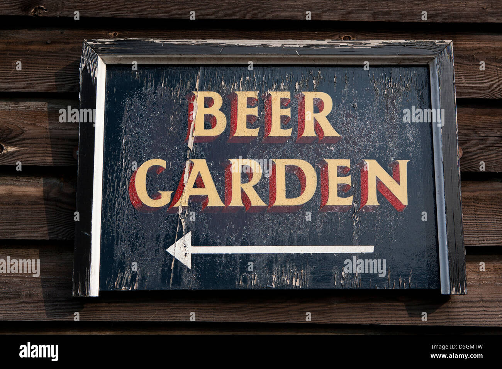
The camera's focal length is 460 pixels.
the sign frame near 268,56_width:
75.5 centimeters
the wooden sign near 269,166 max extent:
75.5 centimeters
